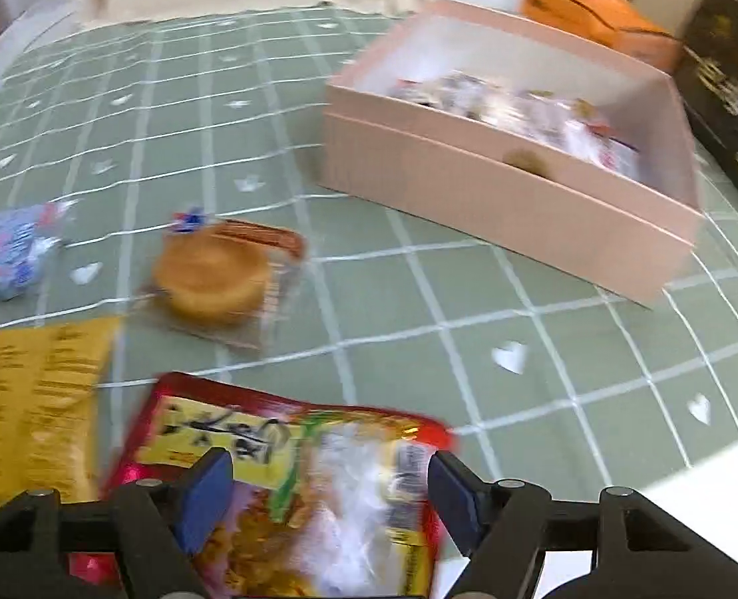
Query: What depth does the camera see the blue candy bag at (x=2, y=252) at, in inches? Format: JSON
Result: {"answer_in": 8.7}
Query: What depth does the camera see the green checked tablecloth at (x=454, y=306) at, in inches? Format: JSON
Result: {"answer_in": 9.2}
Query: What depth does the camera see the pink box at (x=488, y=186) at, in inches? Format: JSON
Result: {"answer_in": 9.3}
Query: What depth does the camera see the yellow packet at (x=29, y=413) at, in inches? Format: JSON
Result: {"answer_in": 6.2}
